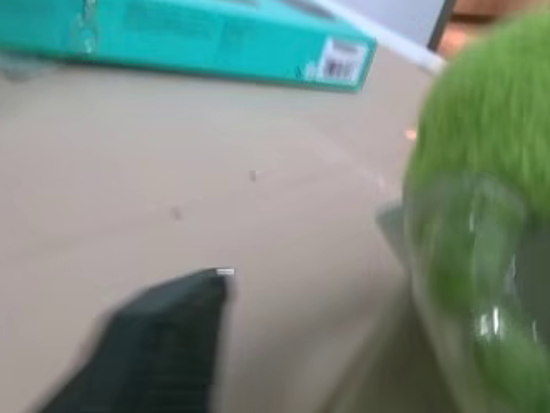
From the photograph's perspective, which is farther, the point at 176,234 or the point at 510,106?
the point at 176,234

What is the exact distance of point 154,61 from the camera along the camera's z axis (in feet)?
1.388

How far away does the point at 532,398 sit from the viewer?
0.288 ft

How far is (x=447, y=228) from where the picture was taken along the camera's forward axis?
0.091 meters

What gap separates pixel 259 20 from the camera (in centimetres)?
44.8

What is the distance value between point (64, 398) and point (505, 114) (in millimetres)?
67

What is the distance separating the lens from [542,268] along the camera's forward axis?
0.324 ft

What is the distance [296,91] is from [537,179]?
0.418m

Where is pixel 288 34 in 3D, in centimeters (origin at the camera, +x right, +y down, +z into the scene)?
(1.1, -11.9, 46.6)

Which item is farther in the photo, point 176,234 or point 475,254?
point 176,234

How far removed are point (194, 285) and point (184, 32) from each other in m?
0.344

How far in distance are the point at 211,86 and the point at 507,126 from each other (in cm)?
37.7

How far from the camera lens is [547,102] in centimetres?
8.9

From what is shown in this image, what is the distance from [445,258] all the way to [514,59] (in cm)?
3.0

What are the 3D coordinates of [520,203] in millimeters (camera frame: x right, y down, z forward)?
(35, -1, 90)

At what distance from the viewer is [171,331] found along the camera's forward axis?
3.19 inches

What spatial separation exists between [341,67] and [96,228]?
0.286 m

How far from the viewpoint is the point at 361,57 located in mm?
518

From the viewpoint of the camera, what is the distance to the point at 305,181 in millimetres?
372

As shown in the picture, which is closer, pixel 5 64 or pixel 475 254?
pixel 475 254

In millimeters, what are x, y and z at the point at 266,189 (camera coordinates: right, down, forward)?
(-3, -9, 351)
